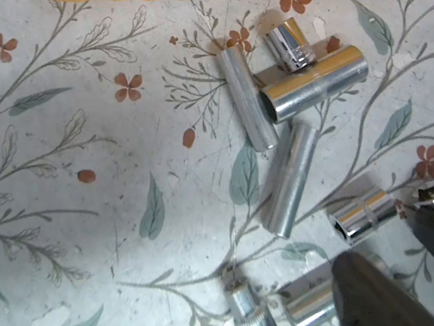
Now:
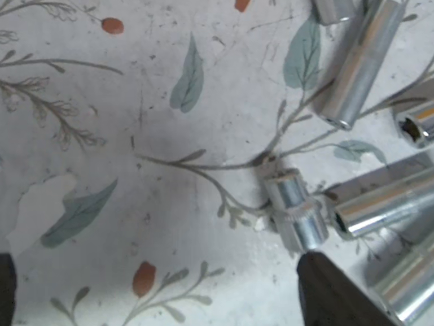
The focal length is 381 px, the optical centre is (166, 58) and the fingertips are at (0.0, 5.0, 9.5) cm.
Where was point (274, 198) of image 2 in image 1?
[234, 305]
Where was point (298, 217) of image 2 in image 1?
[251, 324]
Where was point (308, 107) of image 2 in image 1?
[255, 218]
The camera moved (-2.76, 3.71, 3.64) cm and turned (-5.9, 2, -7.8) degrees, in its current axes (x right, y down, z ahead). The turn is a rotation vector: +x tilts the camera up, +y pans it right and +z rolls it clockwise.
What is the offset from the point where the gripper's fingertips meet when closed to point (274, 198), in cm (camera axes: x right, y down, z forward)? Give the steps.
Match in image 1: (234, 305)
Lens distortion: small
Without the rotation = (234, 305) rotated by (5.9, -2, 7.8) degrees = (187, 257)
Shift in x = 187 - 274 = -87 px
Pixels from centre = 187 - 166 = 21 px
Depth = (focal length × move right - pixels from centre × move ahead) / shift = (381 × (-2.76) - 21 × 3.64) / (-87) = (-1051.56 - 76.44) / (-87) = -1128 / (-87) = 13.0 cm
Right of the camera ≈ 3.7 cm
Down from the camera ≈ 4.5 cm
From the fingertips = (right, down, depth) - fingertips = (3.7, 4.5, 13.0) - (0.0, 5.0, 9.5) = (3.7, -0.5, 3.5) cm
Between the fingers? no
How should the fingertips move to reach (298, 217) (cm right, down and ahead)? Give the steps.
Match in image 1: (251, 324)
Lens distortion: small
Without the rotation = (251, 324) rotated by (5.9, -2, 7.8) degrees = (201, 276)
Shift in x = 201 - 298 = -97 px
Pixels from centre = 201 - 166 = 35 px
Depth = (focal length × move right - pixels from centre × move ahead) / shift = (381 × (-2.76) - 35 × 3.64) / (-97) = (-1051.56 - 127.4) / (-97) = -1178.96 / (-97) = 12.2 cm
Right of the camera ≈ 4.2 cm
Down from the camera ≈ 4.8 cm
From the fingertips = (right, down, depth) - fingertips = (4.2, 4.8, 12.2) - (0.0, 5.0, 9.5) = (4.2, -0.2, 2.7) cm
Between the fingers? no
